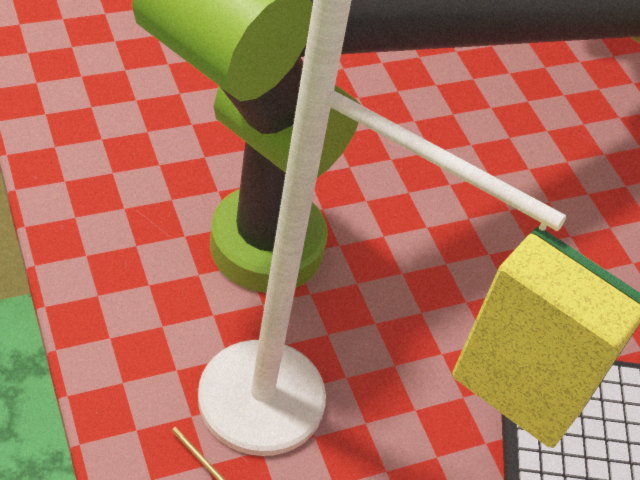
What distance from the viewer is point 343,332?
944 millimetres

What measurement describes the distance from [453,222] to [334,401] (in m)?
0.238

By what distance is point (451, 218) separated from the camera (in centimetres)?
104.5

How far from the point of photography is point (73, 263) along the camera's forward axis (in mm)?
952

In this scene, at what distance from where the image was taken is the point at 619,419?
906 millimetres

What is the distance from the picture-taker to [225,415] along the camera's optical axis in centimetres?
86.2

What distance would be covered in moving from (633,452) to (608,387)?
0.062 m

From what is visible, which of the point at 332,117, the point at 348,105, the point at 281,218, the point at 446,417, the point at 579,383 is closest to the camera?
the point at 579,383

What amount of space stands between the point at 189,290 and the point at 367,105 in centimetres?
30.5

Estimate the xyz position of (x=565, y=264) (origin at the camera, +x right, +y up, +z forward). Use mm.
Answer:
(127, -13, 558)

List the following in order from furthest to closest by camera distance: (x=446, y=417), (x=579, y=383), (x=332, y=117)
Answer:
(x=446, y=417) > (x=332, y=117) > (x=579, y=383)

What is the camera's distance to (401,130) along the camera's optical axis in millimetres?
595

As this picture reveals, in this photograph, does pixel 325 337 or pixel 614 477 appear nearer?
pixel 614 477

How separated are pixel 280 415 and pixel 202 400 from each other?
0.064 metres

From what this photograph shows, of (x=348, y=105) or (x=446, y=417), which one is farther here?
(x=446, y=417)

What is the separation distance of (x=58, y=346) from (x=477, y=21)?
1.409 ft

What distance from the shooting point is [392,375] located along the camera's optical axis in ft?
3.029

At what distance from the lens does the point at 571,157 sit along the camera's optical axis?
3.673ft

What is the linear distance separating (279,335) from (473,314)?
0.243m

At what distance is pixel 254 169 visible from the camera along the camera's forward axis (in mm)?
875

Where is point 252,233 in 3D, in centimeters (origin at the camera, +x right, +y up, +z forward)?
(-5.8, 0.6, 93.3)

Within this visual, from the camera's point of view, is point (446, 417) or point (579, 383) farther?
point (446, 417)

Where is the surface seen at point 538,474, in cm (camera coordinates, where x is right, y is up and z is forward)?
(17.5, -18.8, 86.3)
